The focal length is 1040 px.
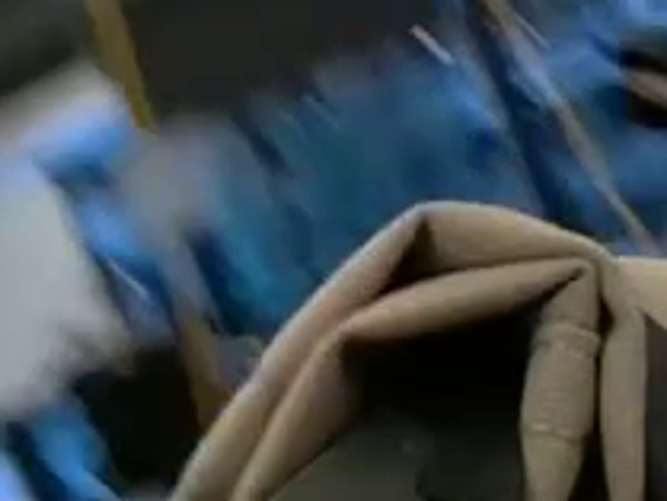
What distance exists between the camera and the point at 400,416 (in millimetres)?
76

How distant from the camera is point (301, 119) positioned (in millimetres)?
1919

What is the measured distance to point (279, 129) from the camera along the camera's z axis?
6.352ft

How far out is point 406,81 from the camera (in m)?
1.842

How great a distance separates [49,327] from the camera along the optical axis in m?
2.150

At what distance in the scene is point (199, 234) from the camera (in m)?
2.036

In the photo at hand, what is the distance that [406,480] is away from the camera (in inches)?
2.59
